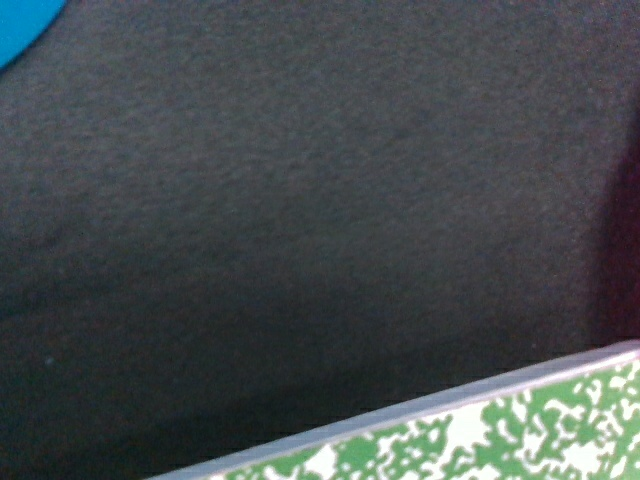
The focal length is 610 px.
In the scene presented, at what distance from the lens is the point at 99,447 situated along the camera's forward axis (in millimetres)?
132

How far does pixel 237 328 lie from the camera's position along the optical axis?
0.434 feet

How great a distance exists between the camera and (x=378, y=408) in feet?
0.434

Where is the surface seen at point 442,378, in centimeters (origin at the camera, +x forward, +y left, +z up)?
(13.2, -2.6, -3.0)

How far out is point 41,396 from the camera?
0.132m

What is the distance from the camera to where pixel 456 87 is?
13.1 cm

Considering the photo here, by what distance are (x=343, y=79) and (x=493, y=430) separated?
0.260 feet

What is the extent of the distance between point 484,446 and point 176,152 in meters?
0.089

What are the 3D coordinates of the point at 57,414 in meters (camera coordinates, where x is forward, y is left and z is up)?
(0.132, 0.057, -0.037)

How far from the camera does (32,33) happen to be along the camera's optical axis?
0.431 ft

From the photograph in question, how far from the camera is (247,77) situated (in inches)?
5.20

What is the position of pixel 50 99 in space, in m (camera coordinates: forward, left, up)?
(0.132, 0.058, 0.031)

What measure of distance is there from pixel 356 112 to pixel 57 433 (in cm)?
9.5

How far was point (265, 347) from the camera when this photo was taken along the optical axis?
0.132m

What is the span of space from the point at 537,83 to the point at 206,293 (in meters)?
0.084

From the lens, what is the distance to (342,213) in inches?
5.19

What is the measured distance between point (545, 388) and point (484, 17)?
7.9cm

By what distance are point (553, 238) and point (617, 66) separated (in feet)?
0.129
